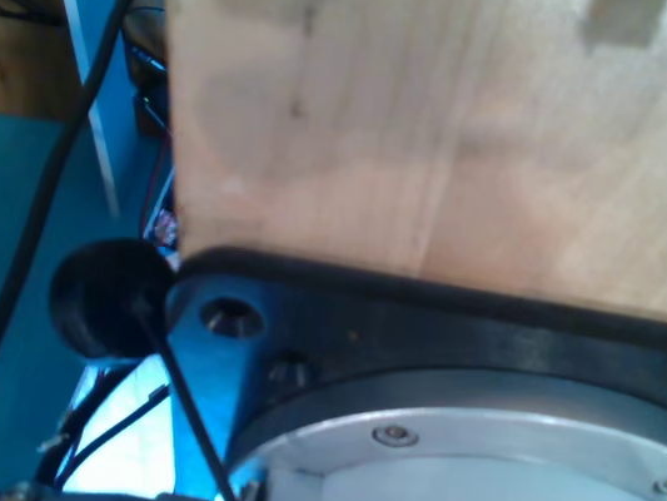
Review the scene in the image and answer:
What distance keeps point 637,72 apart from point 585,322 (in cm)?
4.5

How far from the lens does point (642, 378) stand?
130 mm

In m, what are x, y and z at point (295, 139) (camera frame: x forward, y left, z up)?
(0.108, 0.005, 0.016)

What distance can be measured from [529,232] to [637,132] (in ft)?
0.072

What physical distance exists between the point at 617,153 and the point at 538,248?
0.020m

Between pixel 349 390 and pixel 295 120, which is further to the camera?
pixel 349 390

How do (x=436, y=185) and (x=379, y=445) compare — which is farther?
(x=379, y=445)

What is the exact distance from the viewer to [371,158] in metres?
0.109

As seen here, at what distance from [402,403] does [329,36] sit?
0.224 feet

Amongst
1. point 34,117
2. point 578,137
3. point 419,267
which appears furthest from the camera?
point 34,117

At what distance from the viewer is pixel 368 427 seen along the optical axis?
0.143 metres

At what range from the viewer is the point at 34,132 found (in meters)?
1.002

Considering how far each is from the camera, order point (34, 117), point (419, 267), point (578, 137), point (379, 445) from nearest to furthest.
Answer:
point (578, 137) < point (419, 267) < point (379, 445) < point (34, 117)

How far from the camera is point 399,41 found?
9.6 centimetres

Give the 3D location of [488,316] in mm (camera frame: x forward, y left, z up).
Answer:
(123, -25, -11)

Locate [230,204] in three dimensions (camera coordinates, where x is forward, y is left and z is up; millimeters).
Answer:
(119, 16, 7)

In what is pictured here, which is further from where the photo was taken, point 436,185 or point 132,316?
point 132,316

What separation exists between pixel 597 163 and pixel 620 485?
0.231ft

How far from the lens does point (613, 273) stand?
0.120m

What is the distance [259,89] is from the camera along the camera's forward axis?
103 mm

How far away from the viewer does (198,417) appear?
0.136 metres

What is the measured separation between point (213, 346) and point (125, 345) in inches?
0.60

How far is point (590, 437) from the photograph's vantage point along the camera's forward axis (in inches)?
5.37
